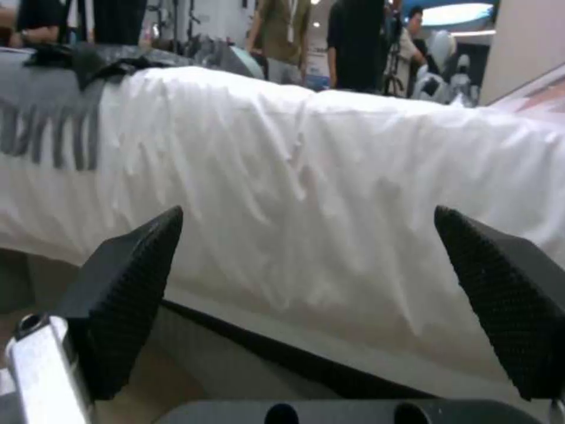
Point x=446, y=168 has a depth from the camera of 333 millimetres.
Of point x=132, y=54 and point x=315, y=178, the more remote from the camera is point x=132, y=54.
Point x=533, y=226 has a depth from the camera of 298 millimetres.
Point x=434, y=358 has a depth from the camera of 348 millimetres.
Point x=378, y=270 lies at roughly 358 millimetres from the camera.
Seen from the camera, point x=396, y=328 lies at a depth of 359 millimetres.
